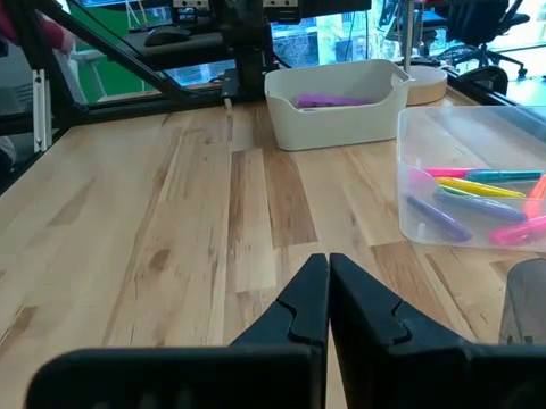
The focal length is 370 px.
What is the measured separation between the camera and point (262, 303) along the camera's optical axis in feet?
0.974

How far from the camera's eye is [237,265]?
1.111 ft

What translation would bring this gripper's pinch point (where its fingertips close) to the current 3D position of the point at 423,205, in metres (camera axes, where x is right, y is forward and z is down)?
(0.114, 0.205, -0.018)

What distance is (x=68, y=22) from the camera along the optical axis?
0.629 meters

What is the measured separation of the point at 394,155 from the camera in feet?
1.551

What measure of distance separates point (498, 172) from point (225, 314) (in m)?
0.321

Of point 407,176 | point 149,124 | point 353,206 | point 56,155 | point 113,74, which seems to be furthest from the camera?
point 113,74

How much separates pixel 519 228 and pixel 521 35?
160.98 inches

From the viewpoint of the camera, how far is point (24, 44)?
63.9cm

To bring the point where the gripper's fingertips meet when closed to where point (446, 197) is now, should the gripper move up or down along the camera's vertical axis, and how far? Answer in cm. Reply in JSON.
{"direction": "up", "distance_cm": 2.5}

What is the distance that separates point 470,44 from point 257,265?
3.270 metres

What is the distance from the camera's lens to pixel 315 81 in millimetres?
590

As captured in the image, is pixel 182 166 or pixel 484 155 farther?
pixel 182 166

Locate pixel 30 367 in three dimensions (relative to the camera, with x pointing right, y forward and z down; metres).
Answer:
(-0.177, 0.277, 0.119)

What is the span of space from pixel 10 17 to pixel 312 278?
29.62 inches

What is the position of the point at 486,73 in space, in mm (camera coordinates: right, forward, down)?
(367, 610, -227)

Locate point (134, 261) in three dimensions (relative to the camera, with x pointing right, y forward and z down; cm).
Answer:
(-13.3, 36.2, 5.5)

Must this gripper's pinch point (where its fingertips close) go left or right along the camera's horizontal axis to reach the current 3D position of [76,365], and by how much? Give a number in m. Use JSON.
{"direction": "left", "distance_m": 0.036}

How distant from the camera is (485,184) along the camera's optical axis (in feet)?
1.253

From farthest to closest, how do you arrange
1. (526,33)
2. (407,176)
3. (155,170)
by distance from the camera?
1. (526,33)
2. (155,170)
3. (407,176)

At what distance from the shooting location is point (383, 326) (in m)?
0.063

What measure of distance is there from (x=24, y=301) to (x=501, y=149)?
54.6cm

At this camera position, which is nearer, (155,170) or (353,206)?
(353,206)

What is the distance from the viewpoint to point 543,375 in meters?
0.034

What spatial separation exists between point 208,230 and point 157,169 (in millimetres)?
181

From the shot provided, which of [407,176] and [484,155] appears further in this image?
[484,155]

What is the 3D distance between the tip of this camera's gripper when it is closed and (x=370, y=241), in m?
0.244
